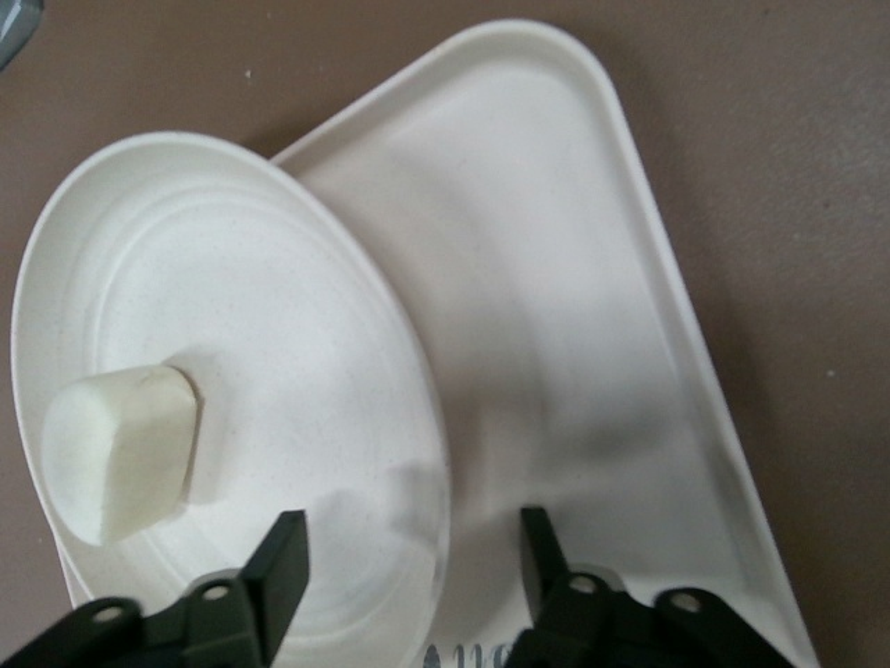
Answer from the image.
How far off is the plate seen at (177, 253) from the fingertips in each gripper direction? In cm, please.
=> Left 9.1cm, up 8.6cm, forward 4.9cm.
